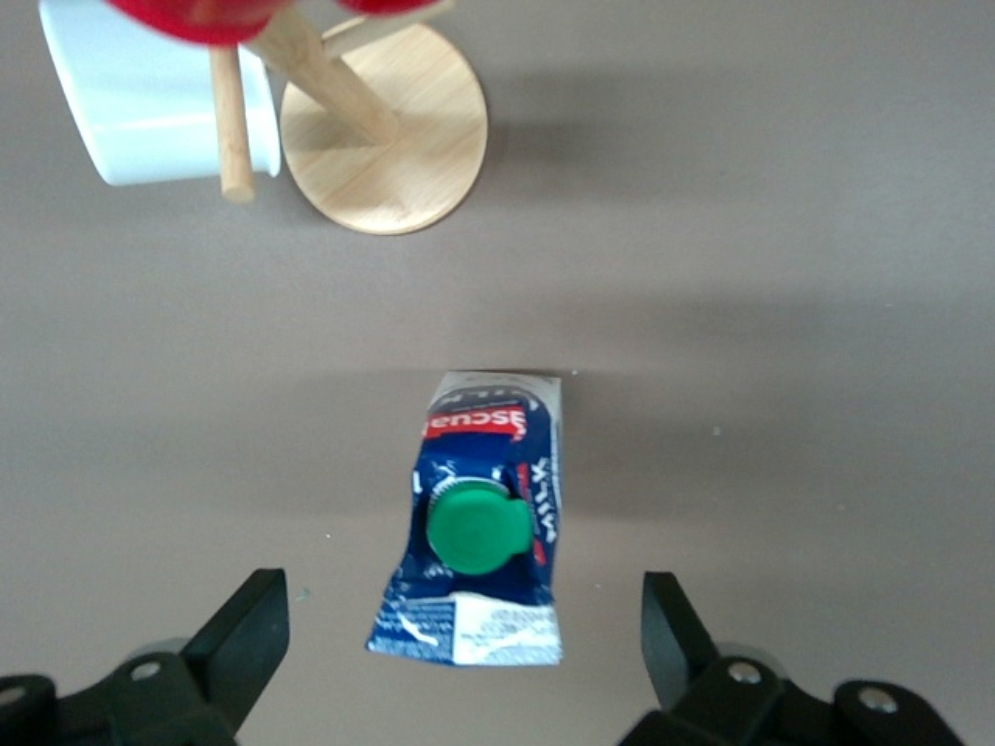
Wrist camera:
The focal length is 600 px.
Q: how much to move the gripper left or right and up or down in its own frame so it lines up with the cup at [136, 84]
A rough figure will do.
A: Move 118 mm left and 161 mm up.
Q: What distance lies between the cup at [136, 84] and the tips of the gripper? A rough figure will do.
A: About 208 mm from the cup at [136, 84].
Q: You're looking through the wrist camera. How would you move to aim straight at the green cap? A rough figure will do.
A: Just 2 mm right and 9 mm up.
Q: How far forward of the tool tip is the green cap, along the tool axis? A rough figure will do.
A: Close to 43 mm.
